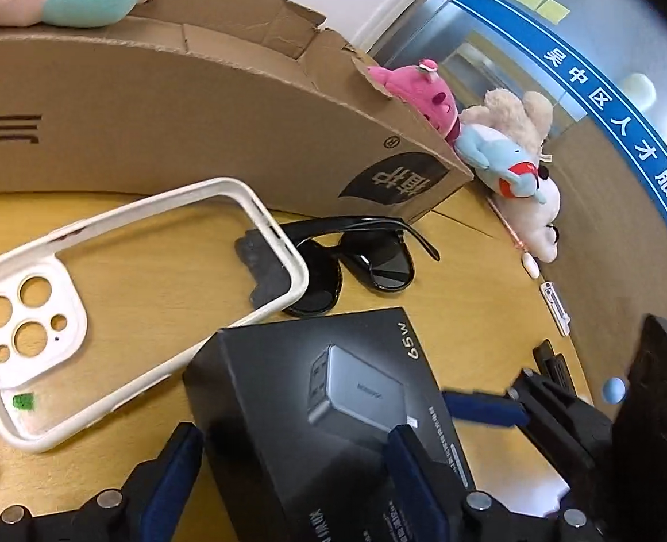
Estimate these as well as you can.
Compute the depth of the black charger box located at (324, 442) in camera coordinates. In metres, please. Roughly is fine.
0.10 m

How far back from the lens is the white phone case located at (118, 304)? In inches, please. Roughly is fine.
5 in

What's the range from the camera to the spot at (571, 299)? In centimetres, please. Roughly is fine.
63 cm

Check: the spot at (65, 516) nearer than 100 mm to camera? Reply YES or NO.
YES

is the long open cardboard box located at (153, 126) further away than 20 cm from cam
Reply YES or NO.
NO

